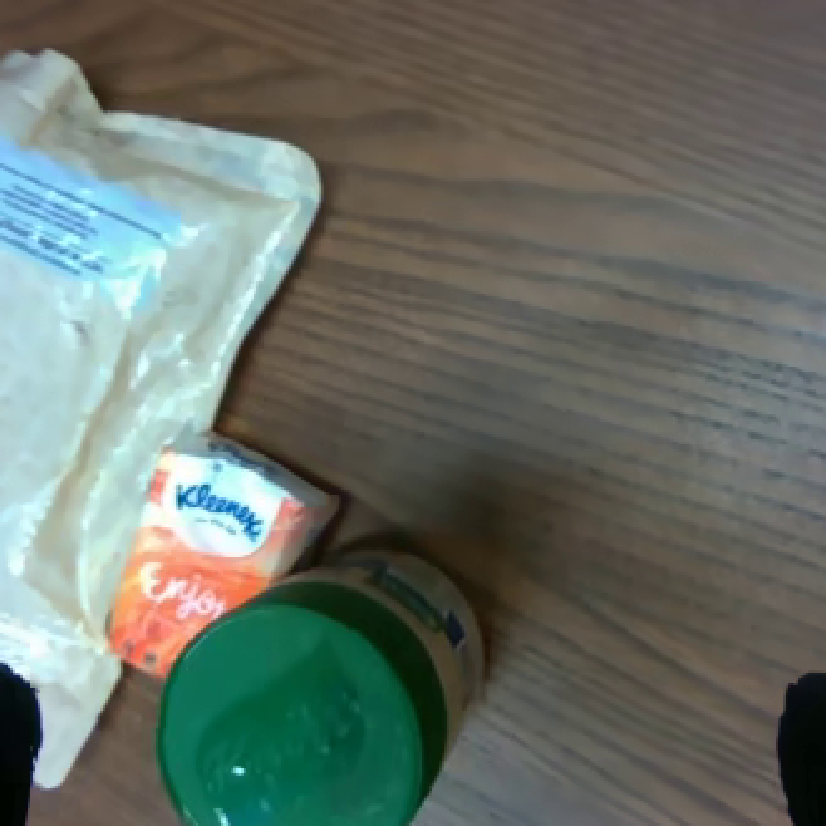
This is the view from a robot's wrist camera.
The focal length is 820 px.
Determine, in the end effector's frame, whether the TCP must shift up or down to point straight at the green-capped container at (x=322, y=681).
down

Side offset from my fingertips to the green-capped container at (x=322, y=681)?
2.3 cm left

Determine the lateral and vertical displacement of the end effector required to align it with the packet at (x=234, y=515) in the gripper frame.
5.8 cm left; 5.9 cm down

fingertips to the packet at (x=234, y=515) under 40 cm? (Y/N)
Y

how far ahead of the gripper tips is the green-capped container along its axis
6.9 cm

